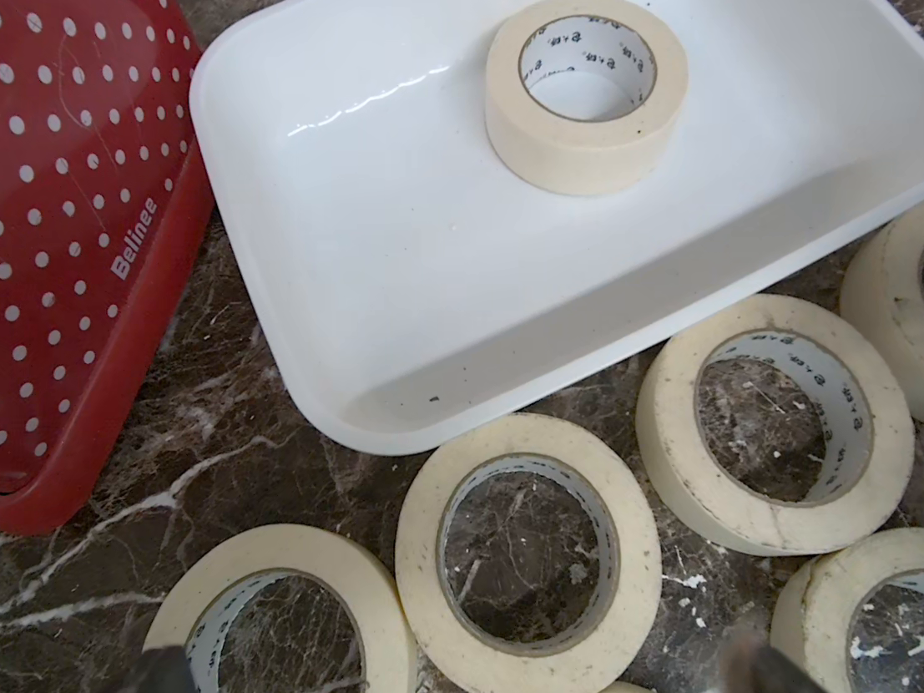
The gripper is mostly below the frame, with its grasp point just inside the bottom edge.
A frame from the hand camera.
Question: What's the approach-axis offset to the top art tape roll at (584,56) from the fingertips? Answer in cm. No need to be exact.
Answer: 34cm.

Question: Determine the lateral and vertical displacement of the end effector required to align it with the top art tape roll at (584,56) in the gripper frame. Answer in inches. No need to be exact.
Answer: Right 3in, up 3in.

